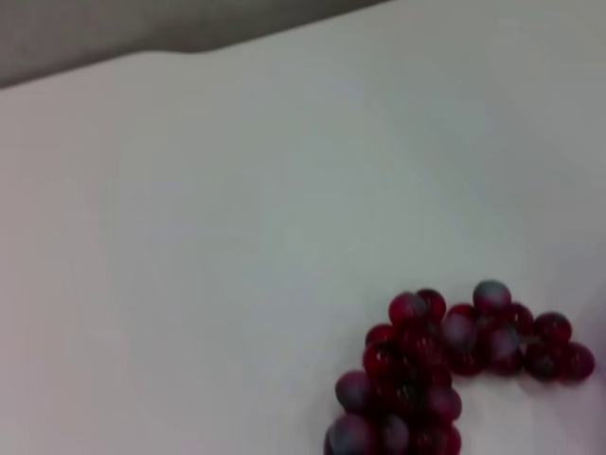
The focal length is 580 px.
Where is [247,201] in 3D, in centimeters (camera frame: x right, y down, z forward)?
(-3.2, -1.8, 37.0)

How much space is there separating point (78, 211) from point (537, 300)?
28.0 cm

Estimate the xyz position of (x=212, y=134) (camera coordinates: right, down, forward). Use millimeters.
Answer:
(-60, -68, 409)

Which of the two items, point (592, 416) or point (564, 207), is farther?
point (564, 207)

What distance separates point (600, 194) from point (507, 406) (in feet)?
0.521

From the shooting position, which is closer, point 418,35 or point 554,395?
point 554,395

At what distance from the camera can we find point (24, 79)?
42.0 cm

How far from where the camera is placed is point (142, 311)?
1.058 feet

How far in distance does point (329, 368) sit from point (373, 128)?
7.27 inches

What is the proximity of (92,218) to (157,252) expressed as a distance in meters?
0.053

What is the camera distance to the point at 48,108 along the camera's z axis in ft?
1.385

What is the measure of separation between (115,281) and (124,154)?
10.4 cm

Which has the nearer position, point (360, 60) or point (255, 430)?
point (255, 430)

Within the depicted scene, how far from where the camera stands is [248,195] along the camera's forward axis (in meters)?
0.373

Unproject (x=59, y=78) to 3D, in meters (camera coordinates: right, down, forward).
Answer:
(-0.177, -0.114, 0.435)

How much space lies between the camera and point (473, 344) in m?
0.281

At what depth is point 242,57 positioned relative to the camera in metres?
0.455

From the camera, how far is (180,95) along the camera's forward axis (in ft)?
1.410

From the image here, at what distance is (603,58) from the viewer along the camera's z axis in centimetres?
45.0

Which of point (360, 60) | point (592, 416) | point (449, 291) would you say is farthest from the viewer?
point (360, 60)

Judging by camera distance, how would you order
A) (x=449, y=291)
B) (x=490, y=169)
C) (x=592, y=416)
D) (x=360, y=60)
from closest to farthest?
(x=592, y=416) < (x=449, y=291) < (x=490, y=169) < (x=360, y=60)

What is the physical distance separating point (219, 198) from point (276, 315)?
3.74 inches

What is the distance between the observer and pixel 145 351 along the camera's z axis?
1.008ft
